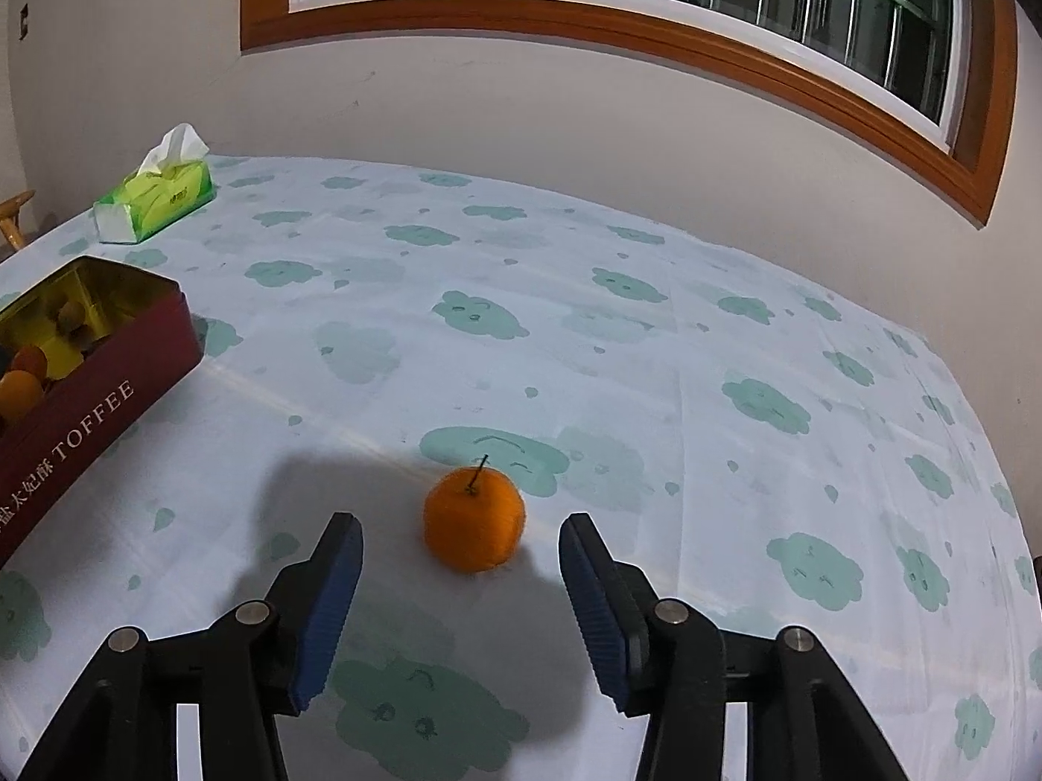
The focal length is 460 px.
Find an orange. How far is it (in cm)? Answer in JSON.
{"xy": [472, 526], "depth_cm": 15.6}
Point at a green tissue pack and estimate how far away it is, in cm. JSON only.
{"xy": [170, 184], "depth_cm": 40.7}
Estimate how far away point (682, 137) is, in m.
0.563
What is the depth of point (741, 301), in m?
0.361
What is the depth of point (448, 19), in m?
0.569
